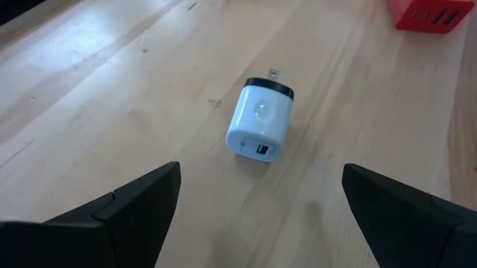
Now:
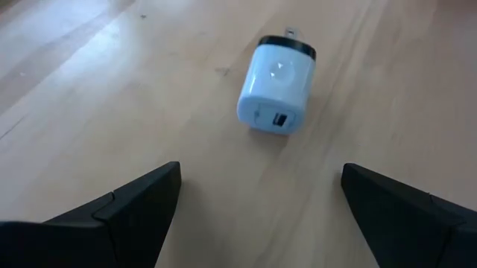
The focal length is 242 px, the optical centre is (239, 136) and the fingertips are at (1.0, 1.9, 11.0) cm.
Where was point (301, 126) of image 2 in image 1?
[280, 155]
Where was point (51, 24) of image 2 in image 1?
[60, 55]
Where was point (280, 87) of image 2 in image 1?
[262, 123]
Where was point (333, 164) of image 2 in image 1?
[309, 187]
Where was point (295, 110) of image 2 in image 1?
[275, 143]
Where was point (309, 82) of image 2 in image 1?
[287, 118]
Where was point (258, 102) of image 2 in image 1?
[244, 135]
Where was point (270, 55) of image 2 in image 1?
[254, 95]
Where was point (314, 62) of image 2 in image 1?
[292, 101]
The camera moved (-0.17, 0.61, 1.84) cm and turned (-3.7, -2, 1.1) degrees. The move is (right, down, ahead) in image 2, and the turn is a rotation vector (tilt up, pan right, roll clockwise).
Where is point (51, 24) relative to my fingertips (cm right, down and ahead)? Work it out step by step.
Match in image 1: (60, 55)
Lens distortion: small
With the camera's turn undone = (60, 55) rotated by (3.7, 2, -1.1) degrees = (67, 43)
Disparity in y = 43 - 24 = 19 px
Pixels from centre = 43 - 136 = -93 px
Depth = (focal length * move down - pixels from centre * move ahead) / disparity = (242 * 0.61 - (-93) * 1.84) / 19 = (147.62 - (-171.12)) / 19 = 318.74 / 19 = 16.8 cm
Right of the camera ~ -13.3 cm
Down from the camera ~ -7.9 cm
Offset = (right, down, depth) - fingertips = (-13.3, -7.9, 16.8) - (1.0, 1.9, 11.0) = (-14.3, -9.8, 5.8) cm
Between the fingers? no
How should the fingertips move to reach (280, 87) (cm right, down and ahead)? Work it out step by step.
Match in image 1: (262, 123)
Lens distortion: small
With the camera's turn undone = (262, 123) rotated by (3.7, 2, -1.1) degrees = (270, 107)
Disparity in y = 107 - 87 = 20 px
Pixels from centre = 107 - 136 = -29 px
Depth = (focal length * move down - pixels from centre * move ahead) / disparity = (242 * 0.61 - (-29) * 1.84) / 20 = (147.62 - (-53.36)) / 20 = 200.98 / 20 = 10.0 cm
Right of the camera = (x - centre x) * depth / focal length = (280 - 239) * 10.0 / 242 = 1.7 cm
Down from the camera = (y - centre y) * depth / focal length = (87 - 136) * 10.0 / 242 = -2.0 cm
Offset = (right, down, depth) - fingertips = (1.7, -2.0, 10.0) - (1.0, 1.9, 11.0) = (0.7, -3.9, -1.0) cm
Between the fingers? no
